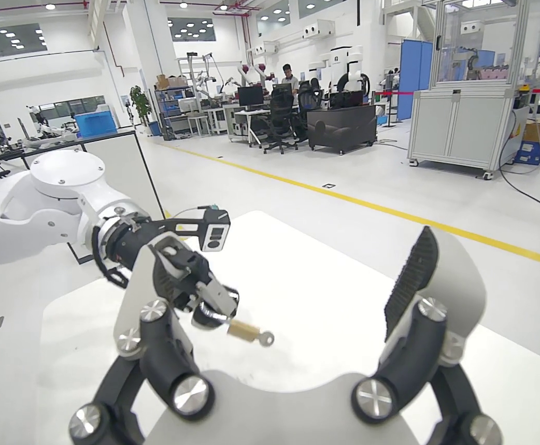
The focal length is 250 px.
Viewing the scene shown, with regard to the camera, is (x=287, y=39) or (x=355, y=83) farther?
(x=287, y=39)

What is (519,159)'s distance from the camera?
8.701 ft

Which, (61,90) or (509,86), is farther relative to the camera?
(61,90)

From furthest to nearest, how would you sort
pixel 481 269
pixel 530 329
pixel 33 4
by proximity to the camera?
pixel 33 4
pixel 481 269
pixel 530 329

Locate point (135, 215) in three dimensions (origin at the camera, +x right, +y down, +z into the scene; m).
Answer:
(-0.158, -0.009, 0.291)

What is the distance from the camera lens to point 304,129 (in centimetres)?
440.7

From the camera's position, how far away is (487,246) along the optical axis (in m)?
1.552

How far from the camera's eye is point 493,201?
6.673 feet

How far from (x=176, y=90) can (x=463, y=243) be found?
5.846m

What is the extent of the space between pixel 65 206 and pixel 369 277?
1.633 feet

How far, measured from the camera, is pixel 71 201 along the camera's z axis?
286mm

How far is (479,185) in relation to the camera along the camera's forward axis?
7.683ft

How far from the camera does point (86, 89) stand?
5926 mm

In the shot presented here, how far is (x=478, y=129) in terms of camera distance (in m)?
2.381

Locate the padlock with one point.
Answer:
[241,328]

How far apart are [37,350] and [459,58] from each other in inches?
166.64

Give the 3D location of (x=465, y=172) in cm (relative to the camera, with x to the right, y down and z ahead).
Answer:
(218.3, -56.7, 266.0)

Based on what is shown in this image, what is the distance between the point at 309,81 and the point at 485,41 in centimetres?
237.2
